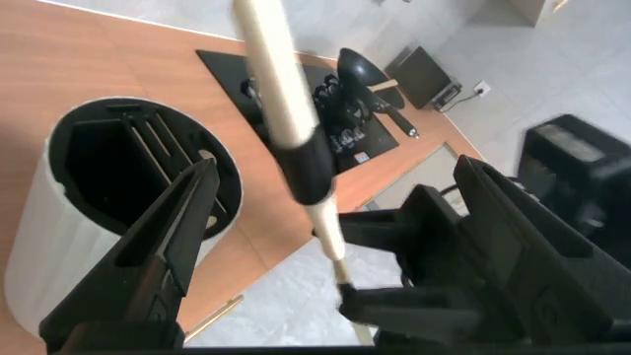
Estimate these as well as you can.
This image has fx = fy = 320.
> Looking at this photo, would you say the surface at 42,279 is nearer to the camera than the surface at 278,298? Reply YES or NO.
YES.
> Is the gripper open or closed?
The gripper is open, with its fingers held apart.
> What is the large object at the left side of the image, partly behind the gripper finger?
It is a white cylindrical container with a dark interior.
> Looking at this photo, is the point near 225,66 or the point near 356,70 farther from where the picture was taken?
The point near 356,70.
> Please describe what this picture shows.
The picture shows a tilted view past black gripper fingers of a wooden countertop with a white cylindrical container, a black cooktop and a dark pan, with a blurred white and black stick-like object in the foreground.
